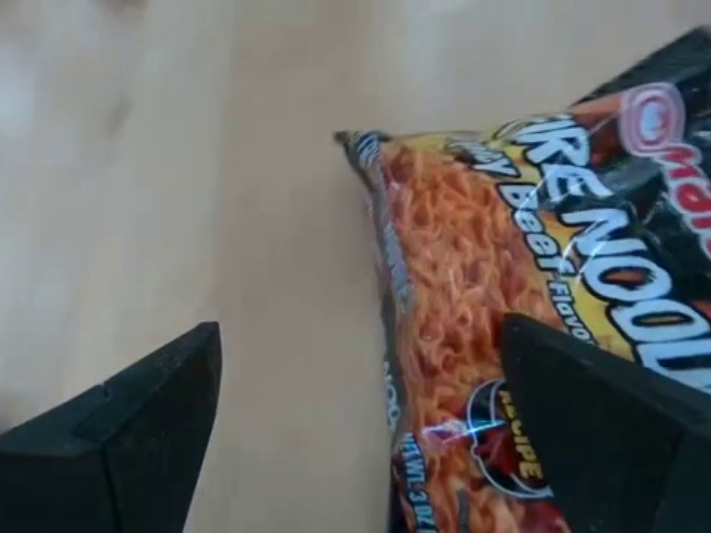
(1) Find the distance between the spot at pixel 476,489 and the camera.
Solution: roughly 10.5 centimeters
(2) Tell which is farther away: the spot at pixel 502,108 or the spot at pixel 686,138.
Solution: the spot at pixel 502,108
(3) What's the depth to the spot at pixel 31,323?
Solution: roughly 16.1 centimeters
(4) The spot at pixel 403,338 and the spot at pixel 338,91: which of them is farther from the lens?
Solution: the spot at pixel 338,91
(5) From the camera, how far is the spot at pixel 464,427?
Solution: roughly 10.7 centimeters
(6) What's the spatial distance between the spot at pixel 403,338 and the spot at pixel 502,108?
Solution: roughly 11.6 centimeters
